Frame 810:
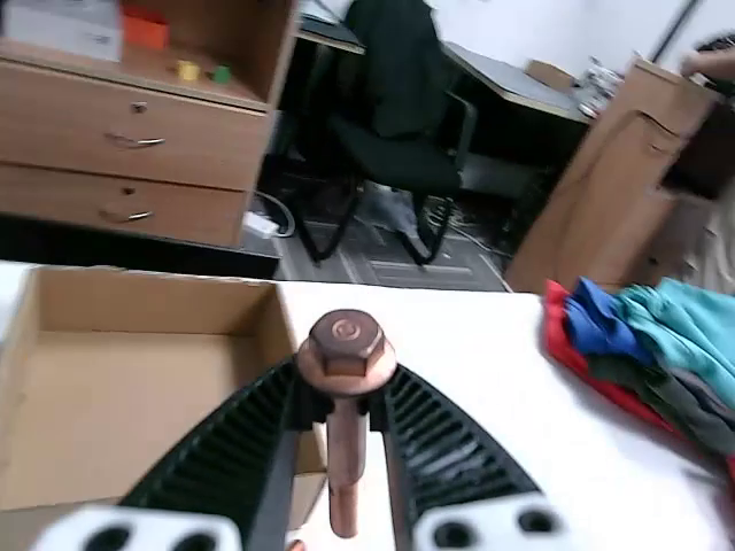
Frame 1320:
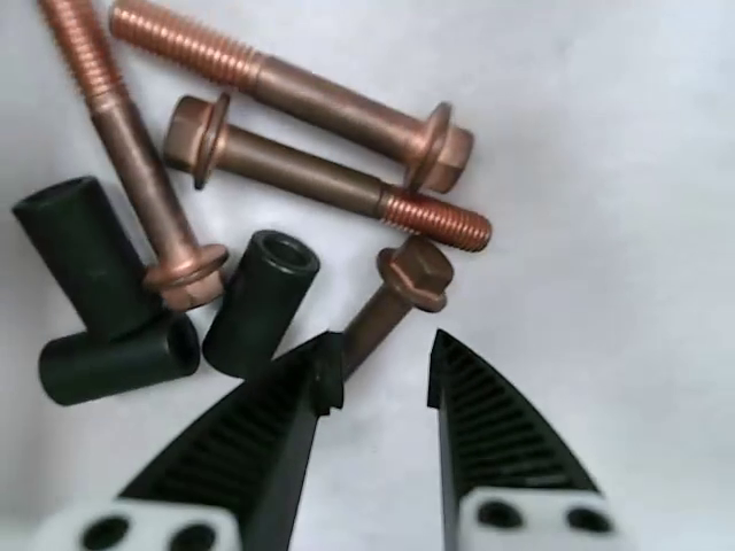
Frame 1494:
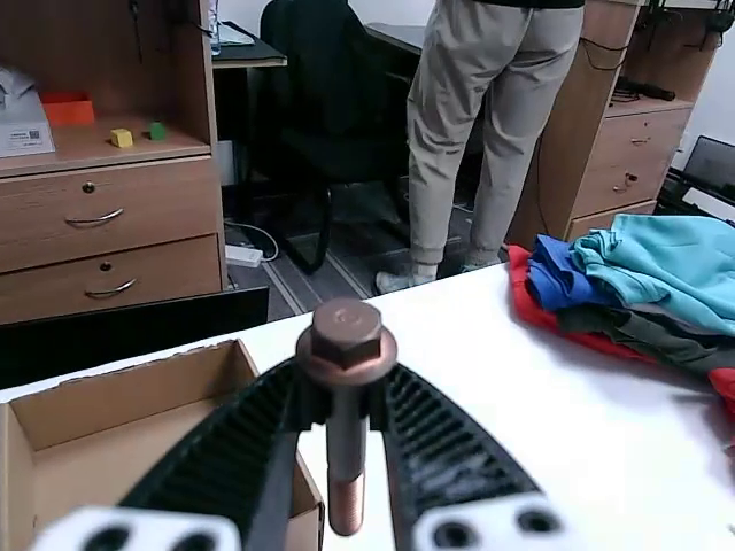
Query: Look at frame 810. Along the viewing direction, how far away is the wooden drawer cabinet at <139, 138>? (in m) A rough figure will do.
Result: 1.0
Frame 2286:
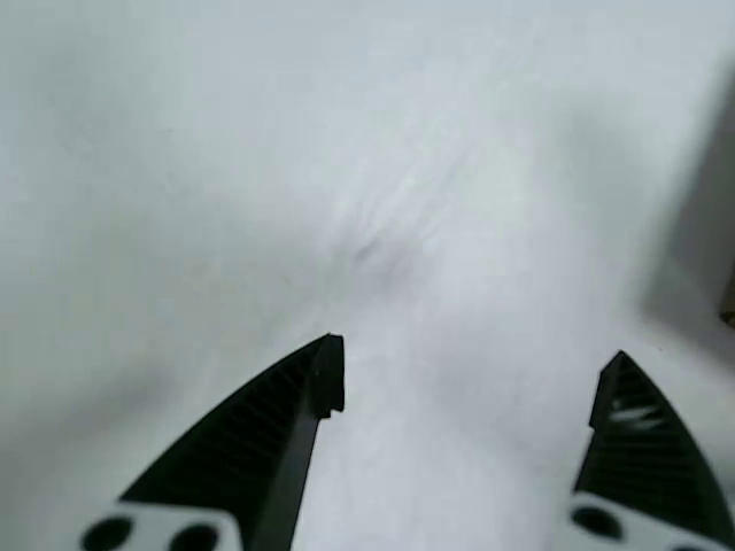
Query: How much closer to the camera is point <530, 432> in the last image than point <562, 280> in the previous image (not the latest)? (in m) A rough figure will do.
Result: 0.3
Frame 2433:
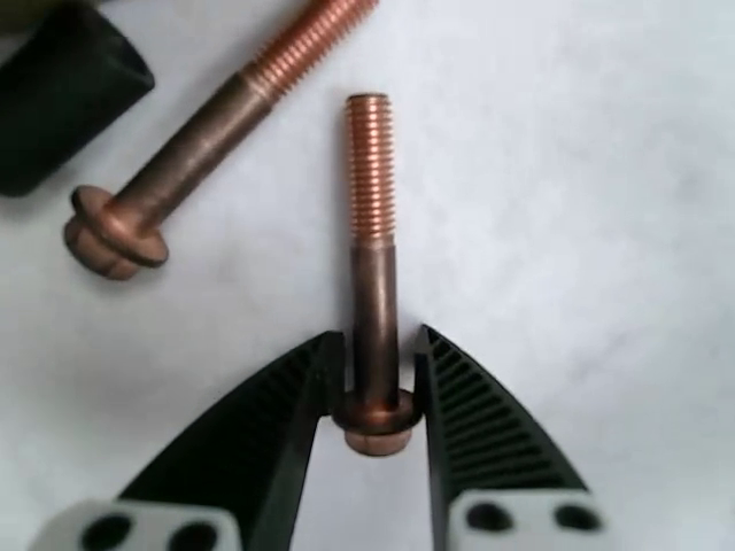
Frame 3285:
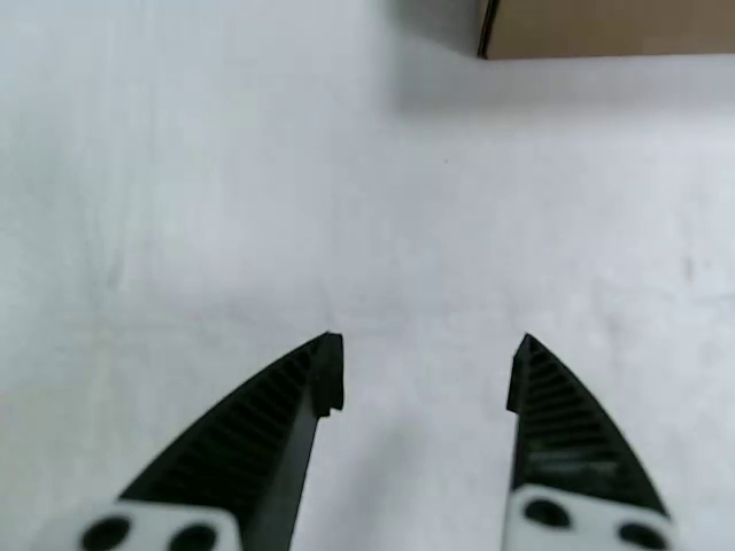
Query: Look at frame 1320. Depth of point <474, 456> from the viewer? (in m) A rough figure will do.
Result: 0.1
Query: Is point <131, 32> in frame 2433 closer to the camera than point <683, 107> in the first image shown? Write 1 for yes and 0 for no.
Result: 1
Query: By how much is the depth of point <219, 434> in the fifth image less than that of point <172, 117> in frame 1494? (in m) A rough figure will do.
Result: 1.1
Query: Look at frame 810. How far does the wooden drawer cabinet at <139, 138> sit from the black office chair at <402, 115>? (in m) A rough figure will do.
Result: 1.0
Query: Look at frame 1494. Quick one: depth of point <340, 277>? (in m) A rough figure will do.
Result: 1.8
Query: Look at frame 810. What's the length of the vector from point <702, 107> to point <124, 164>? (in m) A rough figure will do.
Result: 1.5
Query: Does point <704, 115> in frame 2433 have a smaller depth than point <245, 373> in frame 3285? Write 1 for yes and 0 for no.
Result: 1
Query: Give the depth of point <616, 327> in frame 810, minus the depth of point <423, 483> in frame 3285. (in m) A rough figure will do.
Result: 0.3
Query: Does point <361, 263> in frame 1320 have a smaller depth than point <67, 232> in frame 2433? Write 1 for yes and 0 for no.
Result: 0
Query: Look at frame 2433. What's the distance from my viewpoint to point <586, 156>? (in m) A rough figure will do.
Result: 0.1
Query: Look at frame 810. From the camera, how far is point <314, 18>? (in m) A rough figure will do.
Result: 1.4
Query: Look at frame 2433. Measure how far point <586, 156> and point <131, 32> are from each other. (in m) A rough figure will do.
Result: 0.1
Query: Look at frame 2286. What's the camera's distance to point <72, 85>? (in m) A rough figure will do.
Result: 0.2
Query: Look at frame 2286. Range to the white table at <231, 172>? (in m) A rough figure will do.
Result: 0.2
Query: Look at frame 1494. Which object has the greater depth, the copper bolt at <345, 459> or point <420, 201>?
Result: point <420, 201>
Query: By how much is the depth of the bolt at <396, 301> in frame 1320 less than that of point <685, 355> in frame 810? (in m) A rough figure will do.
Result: 0.3
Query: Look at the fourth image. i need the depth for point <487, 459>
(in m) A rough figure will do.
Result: 0.2
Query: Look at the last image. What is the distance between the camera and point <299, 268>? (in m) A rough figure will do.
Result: 0.2
